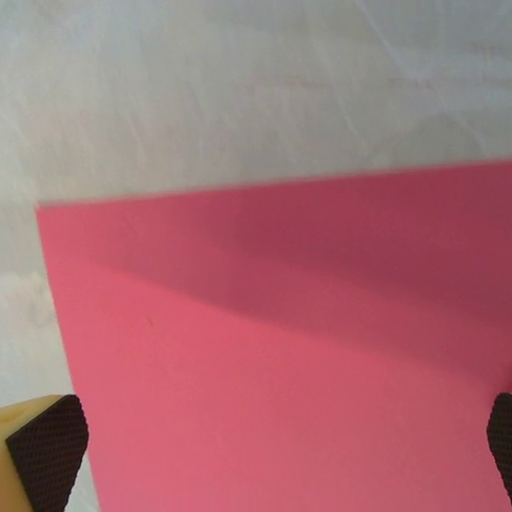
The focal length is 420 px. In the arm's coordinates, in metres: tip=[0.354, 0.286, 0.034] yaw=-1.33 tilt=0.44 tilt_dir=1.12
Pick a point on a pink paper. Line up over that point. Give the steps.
Pink paper: pixel (298, 346)
Spot straight below the gripper: (313, 373)
Error right in the image ≈ -0.004 m
Error up in the image ≈ 0.007 m
Image right, in the arm's axes = (cos(yaw), sin(yaw)) = (cos(-1.33), sin(-1.33)) = (0.238, -0.971)
Image up, in the arm's axes = (-sin(yaw), cos(yaw)) = (0.971, 0.238)
Move = error right × image right + error up × image up = -0.004 × (0.238, -0.971) + 0.007 × (0.971, 0.238) = (0.006, 0.006) m
Target = tip + move = (0.354, 0.286) + (0.006, 0.006) = (0.360, 0.292) m
Distance to move = √(0.006² + 0.006²) = 0.008 m
Already lined up (within 0.02 m)? 0.008 < 0.02, so yes
